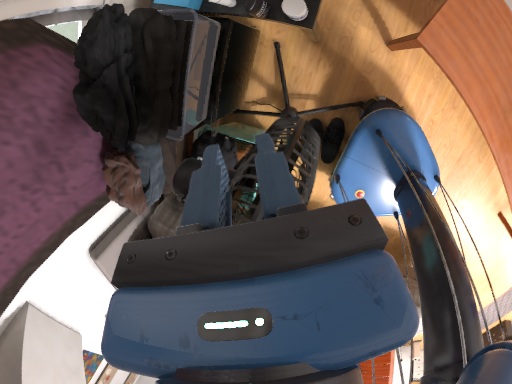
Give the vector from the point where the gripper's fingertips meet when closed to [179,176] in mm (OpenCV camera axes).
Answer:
(-145, -5, 260)

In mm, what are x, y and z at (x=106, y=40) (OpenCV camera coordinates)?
(-340, -345, 305)

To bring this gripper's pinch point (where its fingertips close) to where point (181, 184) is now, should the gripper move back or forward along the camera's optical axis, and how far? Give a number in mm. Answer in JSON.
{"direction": "forward", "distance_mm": 260}

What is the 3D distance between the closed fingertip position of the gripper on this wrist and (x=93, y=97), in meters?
0.487

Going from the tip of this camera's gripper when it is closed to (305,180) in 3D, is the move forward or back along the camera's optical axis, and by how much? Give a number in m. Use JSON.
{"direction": "forward", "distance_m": 0.316}

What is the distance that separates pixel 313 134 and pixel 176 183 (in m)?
0.283

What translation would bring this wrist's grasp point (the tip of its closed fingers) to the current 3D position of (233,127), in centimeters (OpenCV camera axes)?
(-11.1, -32.2, 94.8)

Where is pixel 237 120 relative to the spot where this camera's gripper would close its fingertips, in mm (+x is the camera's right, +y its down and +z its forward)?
(-99, -399, 1052)

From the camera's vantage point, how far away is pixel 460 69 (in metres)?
0.361

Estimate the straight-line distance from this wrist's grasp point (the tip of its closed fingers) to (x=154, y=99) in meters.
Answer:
0.515

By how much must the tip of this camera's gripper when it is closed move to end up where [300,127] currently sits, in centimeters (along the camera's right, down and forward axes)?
(7.3, -6.4, 13.1)

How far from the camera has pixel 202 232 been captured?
70mm

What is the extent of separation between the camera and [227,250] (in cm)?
6.2

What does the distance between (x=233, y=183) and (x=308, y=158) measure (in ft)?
0.842

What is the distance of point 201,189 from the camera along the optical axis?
0.104m

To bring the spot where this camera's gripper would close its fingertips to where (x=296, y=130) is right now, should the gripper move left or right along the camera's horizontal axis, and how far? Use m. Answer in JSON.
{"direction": "right", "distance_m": 0.066}

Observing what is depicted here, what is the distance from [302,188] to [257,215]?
10.15 inches

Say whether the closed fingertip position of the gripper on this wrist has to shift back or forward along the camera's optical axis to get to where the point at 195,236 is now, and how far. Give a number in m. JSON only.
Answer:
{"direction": "back", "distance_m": 0.082}

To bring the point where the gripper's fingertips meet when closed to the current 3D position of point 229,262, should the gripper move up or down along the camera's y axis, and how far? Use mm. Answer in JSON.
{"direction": "down", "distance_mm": 47}

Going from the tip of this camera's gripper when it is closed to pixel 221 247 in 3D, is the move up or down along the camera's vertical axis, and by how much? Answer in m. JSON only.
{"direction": "down", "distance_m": 0.044}
